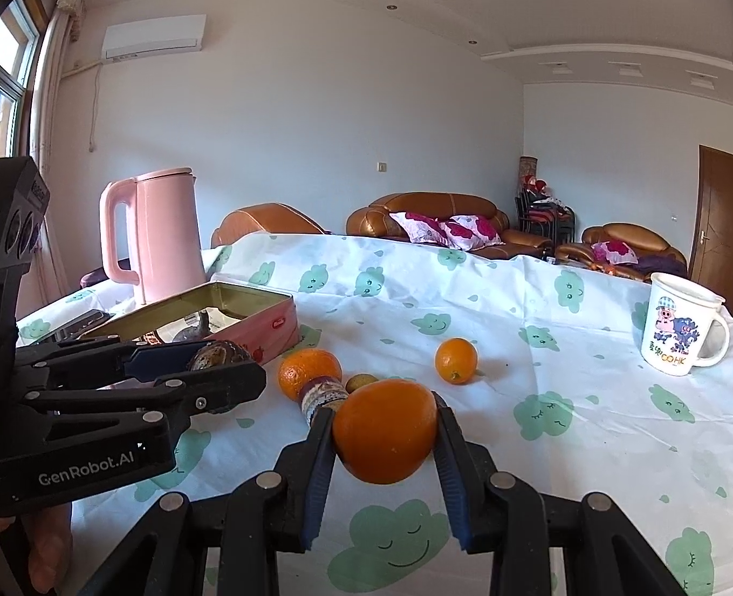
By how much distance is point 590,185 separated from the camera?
3393mm

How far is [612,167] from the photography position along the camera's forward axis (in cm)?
308.0

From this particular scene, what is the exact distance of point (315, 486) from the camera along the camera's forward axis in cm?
7.4

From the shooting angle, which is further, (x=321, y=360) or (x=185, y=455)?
(x=321, y=360)

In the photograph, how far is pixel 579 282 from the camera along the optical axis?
385 millimetres

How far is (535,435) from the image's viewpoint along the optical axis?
0.187m

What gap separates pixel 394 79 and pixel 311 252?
122.68 inches

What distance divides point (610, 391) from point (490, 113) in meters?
4.416

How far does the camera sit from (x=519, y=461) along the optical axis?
0.168 m

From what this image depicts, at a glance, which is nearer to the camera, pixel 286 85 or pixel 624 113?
pixel 286 85

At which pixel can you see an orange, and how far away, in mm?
(385, 431), 95 mm

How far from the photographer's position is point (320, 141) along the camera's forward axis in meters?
2.603

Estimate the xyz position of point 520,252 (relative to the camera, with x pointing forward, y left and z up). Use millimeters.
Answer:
(2937, -1470, 461)

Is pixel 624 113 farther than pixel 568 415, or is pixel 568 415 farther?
pixel 624 113

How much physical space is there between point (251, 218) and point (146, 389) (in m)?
1.519

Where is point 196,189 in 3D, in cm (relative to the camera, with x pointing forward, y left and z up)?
(215.8, 126.9, 83.7)

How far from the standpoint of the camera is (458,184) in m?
3.550

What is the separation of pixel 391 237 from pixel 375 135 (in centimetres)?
109.3
